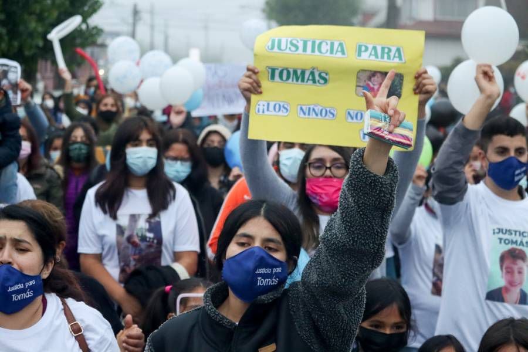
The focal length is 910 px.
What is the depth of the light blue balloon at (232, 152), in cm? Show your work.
Opposite edges: (238, 130), (240, 170)
True size ≈ 34.0 cm
Apparent size = √((240 − 238)² + (170 − 130)²) = 40 px
Distance = focal length × true size / apparent size = 910 × 34.0 / 40 = 773.5 cm
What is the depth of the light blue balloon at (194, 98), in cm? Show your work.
Opposite edges: (203, 90), (186, 110)
True size ≈ 36.0 cm
Apparent size = √((203 − 186)² + (110 − 90)²) = 26 px
Distance = focal length × true size / apparent size = 910 × 36.0 / 26 = 1260.0 cm
